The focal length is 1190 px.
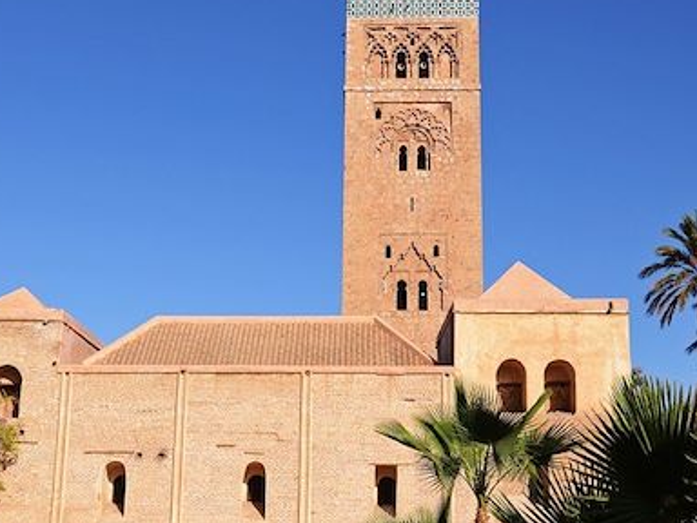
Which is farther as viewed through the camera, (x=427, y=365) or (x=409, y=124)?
(x=409, y=124)

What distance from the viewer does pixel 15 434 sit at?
25481 mm

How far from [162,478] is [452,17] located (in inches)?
771

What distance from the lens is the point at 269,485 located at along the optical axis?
84.1 feet

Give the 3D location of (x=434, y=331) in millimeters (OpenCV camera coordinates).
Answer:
(2550, 2077, 36357)

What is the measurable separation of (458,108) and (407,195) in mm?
3268

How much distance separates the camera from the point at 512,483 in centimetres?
2568

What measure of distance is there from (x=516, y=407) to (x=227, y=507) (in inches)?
285

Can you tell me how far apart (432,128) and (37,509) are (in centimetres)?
1832

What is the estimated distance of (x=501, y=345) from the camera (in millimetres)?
27150

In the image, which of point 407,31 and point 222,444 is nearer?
point 222,444

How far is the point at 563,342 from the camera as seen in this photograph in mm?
27197

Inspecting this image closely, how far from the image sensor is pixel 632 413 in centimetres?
820

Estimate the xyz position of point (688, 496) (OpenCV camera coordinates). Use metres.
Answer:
(2.18, 1.51, 8.05)

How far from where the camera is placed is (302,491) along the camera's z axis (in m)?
25.6

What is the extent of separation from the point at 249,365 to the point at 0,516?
6232mm

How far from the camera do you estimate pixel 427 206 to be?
3736cm

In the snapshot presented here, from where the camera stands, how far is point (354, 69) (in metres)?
38.5

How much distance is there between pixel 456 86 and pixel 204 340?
14.5 m

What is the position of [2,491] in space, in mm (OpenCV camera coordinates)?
(-7436, 4950, 25412)

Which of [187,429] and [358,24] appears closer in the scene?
[187,429]
